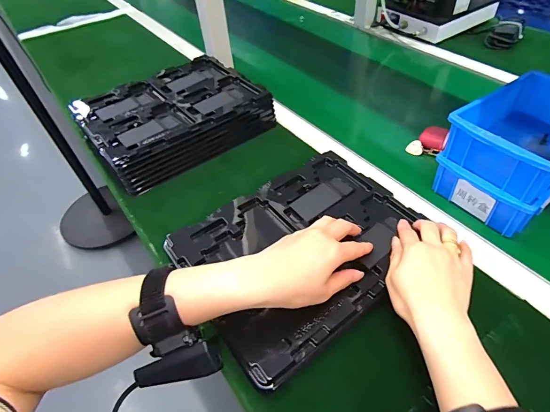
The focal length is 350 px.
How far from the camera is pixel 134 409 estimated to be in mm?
742

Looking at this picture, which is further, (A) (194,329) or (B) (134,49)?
(B) (134,49)

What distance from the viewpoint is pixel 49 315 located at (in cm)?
28.0

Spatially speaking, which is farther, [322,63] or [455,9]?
[322,63]

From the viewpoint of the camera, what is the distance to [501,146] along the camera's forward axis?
375mm

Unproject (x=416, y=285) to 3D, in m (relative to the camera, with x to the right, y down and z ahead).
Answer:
(0.136, 0.076, 0.324)

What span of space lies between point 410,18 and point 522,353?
827 mm

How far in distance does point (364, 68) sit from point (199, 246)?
32.32 inches

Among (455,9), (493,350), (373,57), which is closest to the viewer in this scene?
(493,350)

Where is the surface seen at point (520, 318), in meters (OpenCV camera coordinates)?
(0.259, 0.119, 0.349)

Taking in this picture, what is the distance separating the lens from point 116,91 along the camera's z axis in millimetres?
613

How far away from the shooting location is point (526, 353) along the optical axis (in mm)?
325

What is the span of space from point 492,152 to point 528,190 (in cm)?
5.7

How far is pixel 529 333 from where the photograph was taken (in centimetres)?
33.7

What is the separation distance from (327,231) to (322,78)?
0.843 meters

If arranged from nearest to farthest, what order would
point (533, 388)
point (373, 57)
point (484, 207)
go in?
point (533, 388)
point (484, 207)
point (373, 57)

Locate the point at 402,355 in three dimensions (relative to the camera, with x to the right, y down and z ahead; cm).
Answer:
(12.8, 14.9, 33.9)

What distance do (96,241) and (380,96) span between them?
3.912 ft

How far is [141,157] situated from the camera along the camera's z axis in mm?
504

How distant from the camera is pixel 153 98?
0.601m

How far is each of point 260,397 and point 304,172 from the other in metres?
0.287

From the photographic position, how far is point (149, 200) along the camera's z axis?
1.721ft

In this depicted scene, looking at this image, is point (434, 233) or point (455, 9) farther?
point (455, 9)
